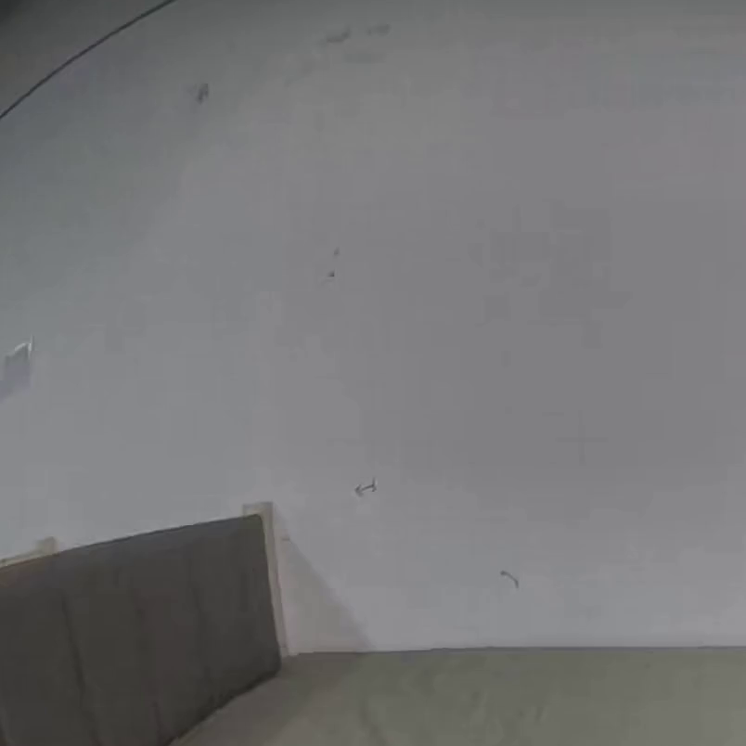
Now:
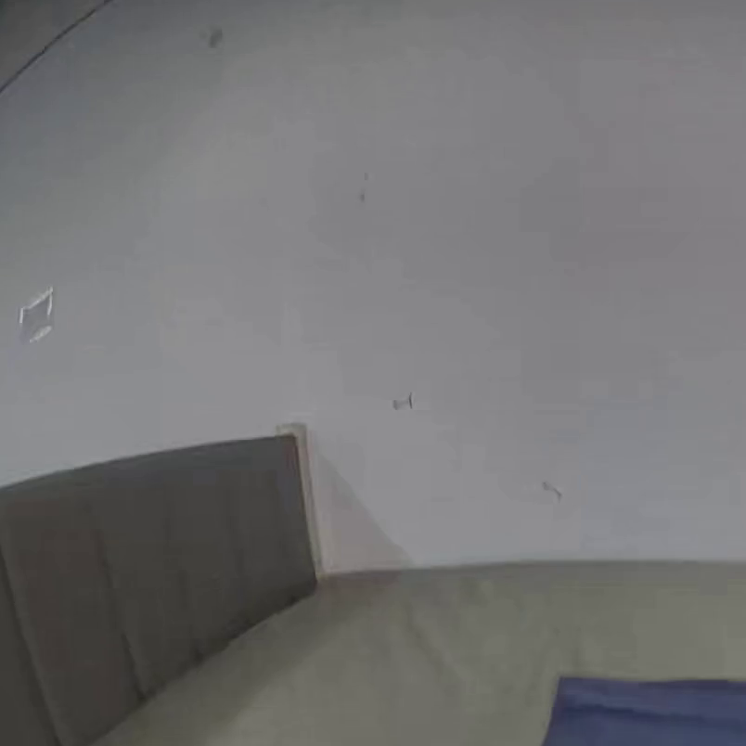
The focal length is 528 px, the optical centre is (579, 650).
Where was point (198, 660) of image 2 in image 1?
[164, 741]
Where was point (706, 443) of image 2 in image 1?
[662, 531]
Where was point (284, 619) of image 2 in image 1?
[248, 701]
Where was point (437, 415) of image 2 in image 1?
[400, 499]
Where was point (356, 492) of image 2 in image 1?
[321, 572]
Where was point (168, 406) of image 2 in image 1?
[141, 473]
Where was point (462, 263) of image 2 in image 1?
[428, 347]
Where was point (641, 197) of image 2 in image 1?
[604, 283]
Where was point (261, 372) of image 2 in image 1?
[231, 447]
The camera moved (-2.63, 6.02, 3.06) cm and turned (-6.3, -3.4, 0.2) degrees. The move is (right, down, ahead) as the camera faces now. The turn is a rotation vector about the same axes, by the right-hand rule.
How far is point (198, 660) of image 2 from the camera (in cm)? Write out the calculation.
Same point in image 1: (164, 741)
Lens distortion: too large to triangulate
Estimated depth ≈ 72.9 cm
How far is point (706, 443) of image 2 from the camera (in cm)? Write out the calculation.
Same point in image 1: (662, 531)
Lens distortion: too large to triangulate
Estimated depth ≈ 110.1 cm
